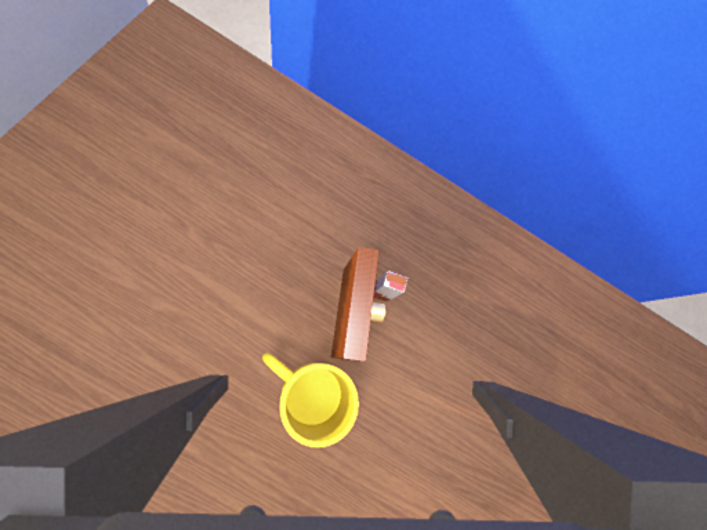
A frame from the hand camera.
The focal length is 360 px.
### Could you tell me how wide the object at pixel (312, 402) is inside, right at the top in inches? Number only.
2.5

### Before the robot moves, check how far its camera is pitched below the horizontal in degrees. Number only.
73

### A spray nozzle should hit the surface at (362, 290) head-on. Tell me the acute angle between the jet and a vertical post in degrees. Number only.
0

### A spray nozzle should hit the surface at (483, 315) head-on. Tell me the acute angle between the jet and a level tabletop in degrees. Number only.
90

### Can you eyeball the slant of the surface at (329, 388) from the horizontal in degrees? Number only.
1

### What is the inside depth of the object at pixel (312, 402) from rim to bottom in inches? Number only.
3.4

